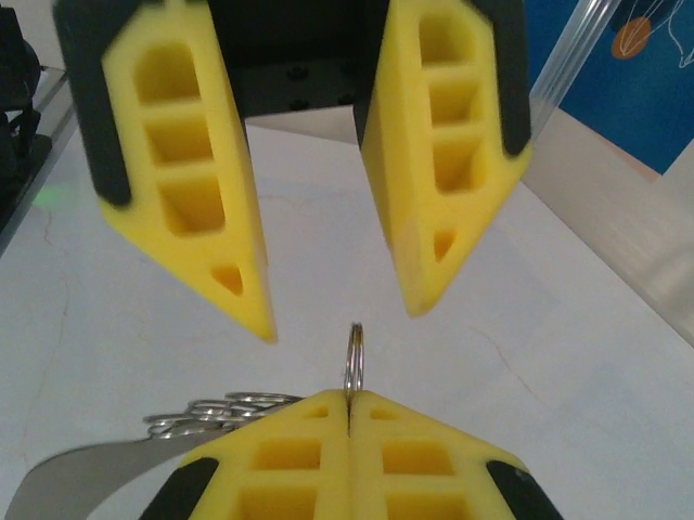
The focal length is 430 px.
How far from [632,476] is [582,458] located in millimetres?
41

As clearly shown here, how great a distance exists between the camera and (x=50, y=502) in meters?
0.209

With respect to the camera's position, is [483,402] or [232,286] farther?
[483,402]

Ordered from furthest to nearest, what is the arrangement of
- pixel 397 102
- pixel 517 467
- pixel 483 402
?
pixel 483 402 > pixel 397 102 > pixel 517 467

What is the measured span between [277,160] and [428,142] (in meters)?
0.506

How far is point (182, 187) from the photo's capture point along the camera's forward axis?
0.077 metres

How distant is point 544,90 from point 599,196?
22.6 cm

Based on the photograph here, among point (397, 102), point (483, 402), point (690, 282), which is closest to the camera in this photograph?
point (397, 102)

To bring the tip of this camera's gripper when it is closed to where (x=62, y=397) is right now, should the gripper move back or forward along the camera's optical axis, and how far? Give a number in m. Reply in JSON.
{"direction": "forward", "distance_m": 0.156}

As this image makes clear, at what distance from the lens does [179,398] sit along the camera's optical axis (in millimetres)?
271

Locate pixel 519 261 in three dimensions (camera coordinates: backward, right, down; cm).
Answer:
(-54.2, 22.3, 0.2)

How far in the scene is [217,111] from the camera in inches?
2.95

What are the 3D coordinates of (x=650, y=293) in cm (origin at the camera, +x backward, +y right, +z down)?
(-58.1, 42.1, 4.6)

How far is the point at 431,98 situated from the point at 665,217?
2.122 feet

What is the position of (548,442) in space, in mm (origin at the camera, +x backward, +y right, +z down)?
(-329, 158, 142)

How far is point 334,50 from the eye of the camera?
11.7 centimetres

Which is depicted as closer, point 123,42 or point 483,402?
point 123,42

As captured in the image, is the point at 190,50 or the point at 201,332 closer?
the point at 190,50

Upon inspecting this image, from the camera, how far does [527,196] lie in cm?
72.9

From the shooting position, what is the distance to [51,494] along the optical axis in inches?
8.33

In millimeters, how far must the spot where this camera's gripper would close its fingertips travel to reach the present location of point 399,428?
23

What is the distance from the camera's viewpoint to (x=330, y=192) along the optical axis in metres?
0.538

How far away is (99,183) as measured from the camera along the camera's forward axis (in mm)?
73

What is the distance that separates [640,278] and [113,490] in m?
0.663

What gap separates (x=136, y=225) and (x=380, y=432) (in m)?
0.056

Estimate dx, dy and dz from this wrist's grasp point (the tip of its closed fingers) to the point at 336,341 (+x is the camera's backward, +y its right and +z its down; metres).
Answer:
(-0.253, -0.008, 0.033)

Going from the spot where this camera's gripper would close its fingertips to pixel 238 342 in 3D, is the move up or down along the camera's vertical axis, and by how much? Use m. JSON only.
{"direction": "down", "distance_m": 0.028}
